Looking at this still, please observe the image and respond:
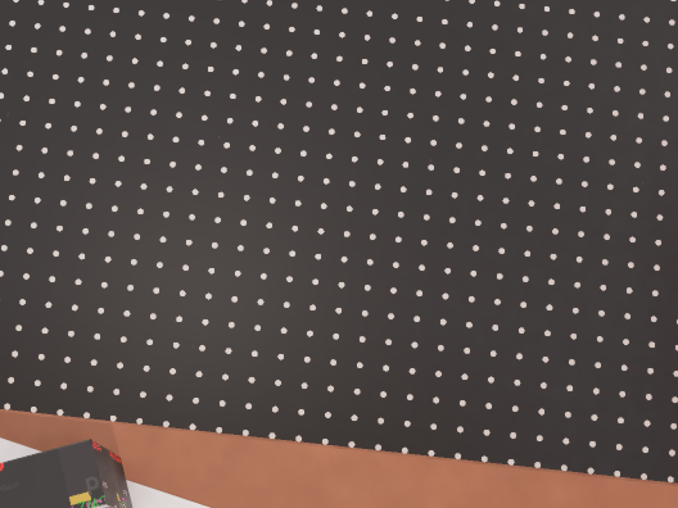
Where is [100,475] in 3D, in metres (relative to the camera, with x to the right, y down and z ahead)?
(-0.137, 0.127, 0.877)

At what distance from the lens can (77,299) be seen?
1.992 m

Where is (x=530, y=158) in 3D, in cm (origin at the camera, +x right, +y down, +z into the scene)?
(25.7, -12.8, 205.4)

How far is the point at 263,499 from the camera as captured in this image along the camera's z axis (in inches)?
41.15

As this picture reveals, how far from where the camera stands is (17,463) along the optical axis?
86.7cm

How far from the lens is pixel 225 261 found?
201.0cm

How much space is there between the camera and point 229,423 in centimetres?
196.9

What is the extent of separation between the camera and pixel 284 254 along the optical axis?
6.610ft

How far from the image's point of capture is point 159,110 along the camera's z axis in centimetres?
204.5

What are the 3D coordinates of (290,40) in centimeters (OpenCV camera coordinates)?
(-6.5, -29.0, 207.1)

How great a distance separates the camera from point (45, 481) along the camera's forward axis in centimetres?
86.6

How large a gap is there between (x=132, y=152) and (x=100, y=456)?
3.812 ft

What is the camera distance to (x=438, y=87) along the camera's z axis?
2.067 m
